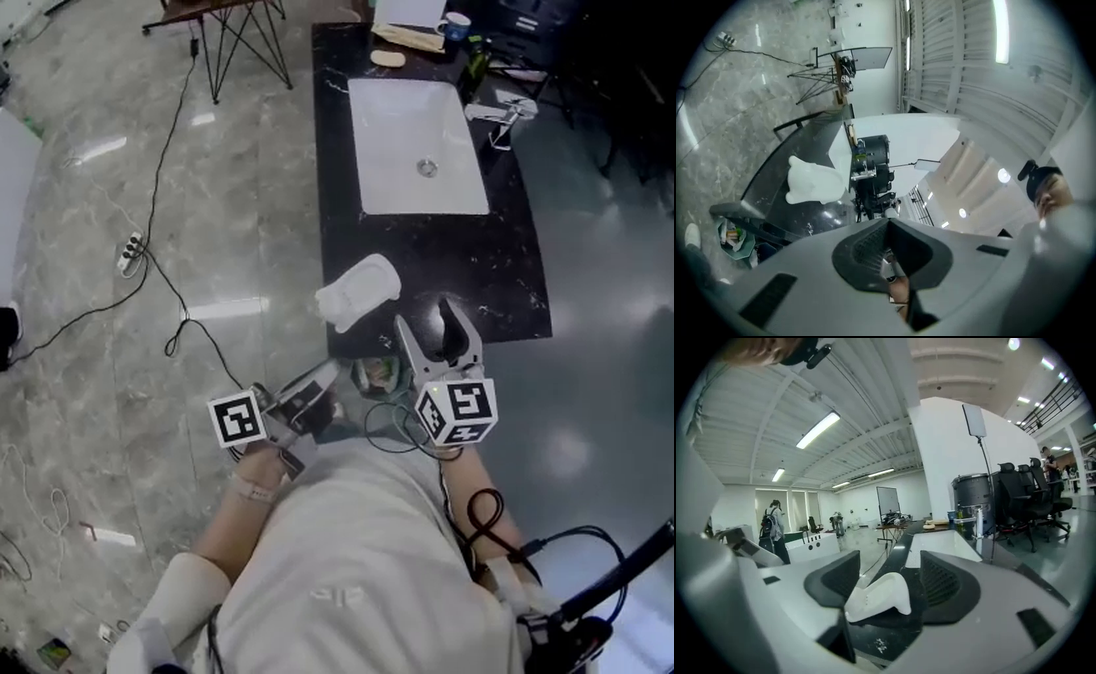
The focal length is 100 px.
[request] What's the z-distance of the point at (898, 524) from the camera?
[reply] 1.73 m.
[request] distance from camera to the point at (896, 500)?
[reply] 4.12 m.
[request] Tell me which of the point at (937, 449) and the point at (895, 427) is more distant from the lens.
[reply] The point at (895, 427).
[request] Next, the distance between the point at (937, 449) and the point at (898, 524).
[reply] 1.39 m.
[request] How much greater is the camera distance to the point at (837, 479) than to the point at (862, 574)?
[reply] 3.52 m.
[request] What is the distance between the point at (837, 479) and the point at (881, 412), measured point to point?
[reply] 4.36 m.
